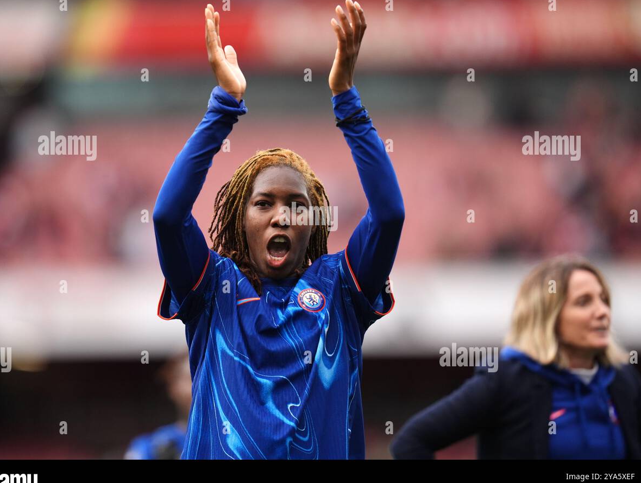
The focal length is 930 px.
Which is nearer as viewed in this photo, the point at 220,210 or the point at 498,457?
the point at 220,210

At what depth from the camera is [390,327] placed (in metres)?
9.87

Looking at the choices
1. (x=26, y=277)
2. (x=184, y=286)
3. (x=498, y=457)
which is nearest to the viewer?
(x=184, y=286)

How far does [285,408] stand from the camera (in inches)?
107

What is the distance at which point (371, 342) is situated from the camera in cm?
977

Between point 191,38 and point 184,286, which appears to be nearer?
point 184,286

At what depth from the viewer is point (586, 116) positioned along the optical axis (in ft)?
39.3

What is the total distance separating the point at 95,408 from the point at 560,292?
26.0 feet

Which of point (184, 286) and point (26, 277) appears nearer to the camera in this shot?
point (184, 286)

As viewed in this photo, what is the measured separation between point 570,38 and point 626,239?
2.75m

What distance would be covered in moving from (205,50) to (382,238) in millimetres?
9049

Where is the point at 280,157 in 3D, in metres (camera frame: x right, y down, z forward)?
(-0.14, -0.28, 3.10)

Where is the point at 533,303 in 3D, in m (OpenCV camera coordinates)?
(0.97, 0.28, 4.24)

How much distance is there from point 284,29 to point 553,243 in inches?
171

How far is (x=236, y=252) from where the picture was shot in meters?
3.10

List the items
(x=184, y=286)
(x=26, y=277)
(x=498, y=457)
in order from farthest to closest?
1. (x=26, y=277)
2. (x=498, y=457)
3. (x=184, y=286)

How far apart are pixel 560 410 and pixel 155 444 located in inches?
109

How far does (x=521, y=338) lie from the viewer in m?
4.18

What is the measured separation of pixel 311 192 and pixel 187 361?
3.31m

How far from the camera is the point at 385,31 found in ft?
38.8

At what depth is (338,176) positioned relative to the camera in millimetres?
11754

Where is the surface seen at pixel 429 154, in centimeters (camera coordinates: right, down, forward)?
(141, -113, 1207)

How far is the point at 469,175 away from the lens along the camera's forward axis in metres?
11.9
